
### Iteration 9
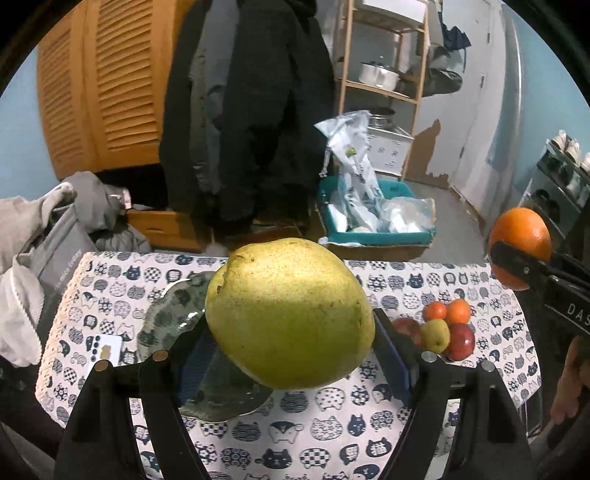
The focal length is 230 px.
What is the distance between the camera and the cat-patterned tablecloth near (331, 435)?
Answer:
21.3 cm
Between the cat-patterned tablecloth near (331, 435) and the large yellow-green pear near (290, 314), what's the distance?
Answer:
27.7 cm
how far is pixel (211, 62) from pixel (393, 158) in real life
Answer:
67.7 cm

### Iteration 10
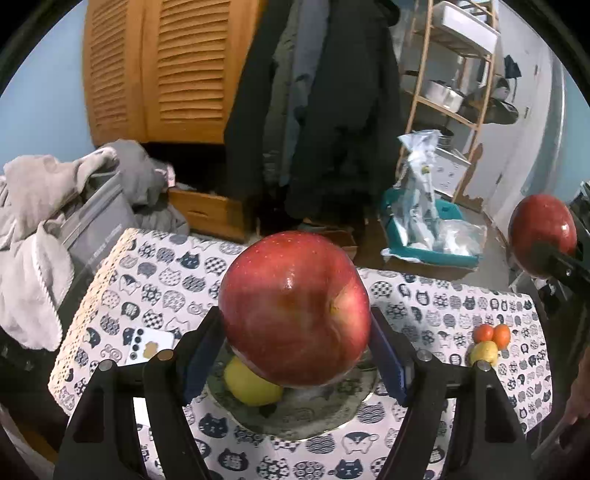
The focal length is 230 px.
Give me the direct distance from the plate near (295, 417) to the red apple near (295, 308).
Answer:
27.7 cm
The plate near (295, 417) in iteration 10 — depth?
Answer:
24.2 cm
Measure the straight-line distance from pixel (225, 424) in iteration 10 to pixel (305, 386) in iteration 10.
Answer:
25.4 cm
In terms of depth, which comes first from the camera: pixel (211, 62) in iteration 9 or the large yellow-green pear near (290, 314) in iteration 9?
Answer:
the large yellow-green pear near (290, 314) in iteration 9
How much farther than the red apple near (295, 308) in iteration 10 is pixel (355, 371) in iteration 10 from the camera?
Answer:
21.7 cm
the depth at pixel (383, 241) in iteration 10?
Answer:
60.4 cm
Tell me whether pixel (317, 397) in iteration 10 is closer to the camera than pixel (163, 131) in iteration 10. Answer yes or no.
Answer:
yes
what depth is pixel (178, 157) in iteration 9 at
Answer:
53.6 cm
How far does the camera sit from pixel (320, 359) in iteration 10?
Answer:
7.4 cm
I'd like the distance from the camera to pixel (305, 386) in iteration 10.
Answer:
7.8 cm
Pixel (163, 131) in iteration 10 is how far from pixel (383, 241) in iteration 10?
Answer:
78.4 cm
